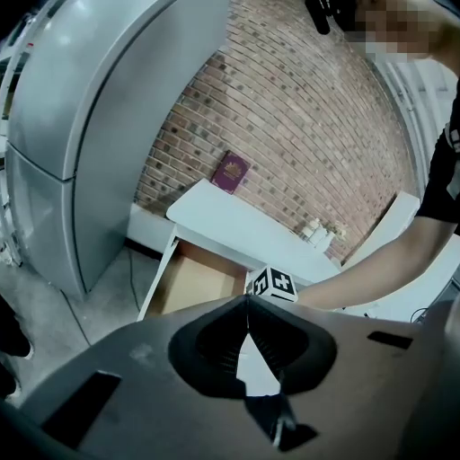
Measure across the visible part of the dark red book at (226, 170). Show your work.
Real span ≈ 15.9 cm
Edges: (218, 166), (242, 179)
Span in pixels = √((242 − 218)² + (179 − 166)²) = 27 px
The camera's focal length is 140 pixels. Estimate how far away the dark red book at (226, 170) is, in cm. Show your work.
Depth = focal length × real span ÷ span in pixels = 140 × 15.9 ÷ 27 = 82.4 cm
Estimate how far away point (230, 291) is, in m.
0.520
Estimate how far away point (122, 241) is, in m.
0.782
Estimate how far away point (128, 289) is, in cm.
64.9
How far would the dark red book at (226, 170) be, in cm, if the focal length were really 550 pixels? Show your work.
Depth = focal length × real span ÷ span in pixels = 550 × 15.9 ÷ 27 = 323.9 cm
